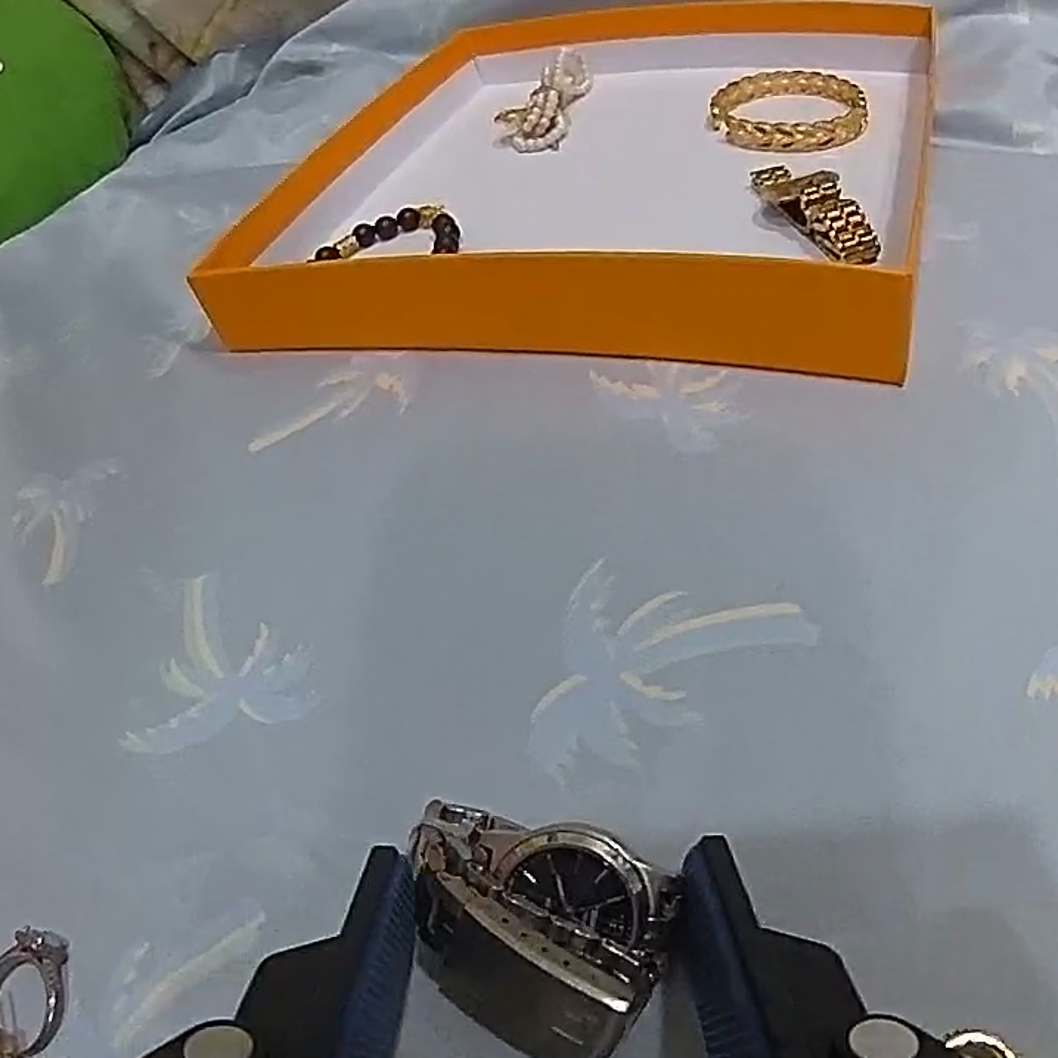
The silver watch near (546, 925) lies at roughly 11 centimetres from the camera.
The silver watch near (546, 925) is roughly 4 centimetres across.
